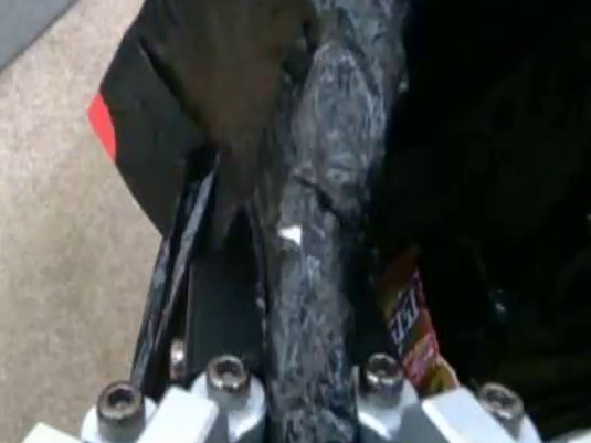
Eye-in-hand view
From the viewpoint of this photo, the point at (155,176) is 19 centimetres away.
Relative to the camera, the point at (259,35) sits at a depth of 13 centimetres.
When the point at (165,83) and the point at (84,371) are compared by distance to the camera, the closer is the point at (165,83).
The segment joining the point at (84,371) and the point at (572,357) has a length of 32 centimetres.
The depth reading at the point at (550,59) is 22 centimetres.
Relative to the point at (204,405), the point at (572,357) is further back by 17 centimetres.
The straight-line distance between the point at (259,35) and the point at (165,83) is 5 centimetres.
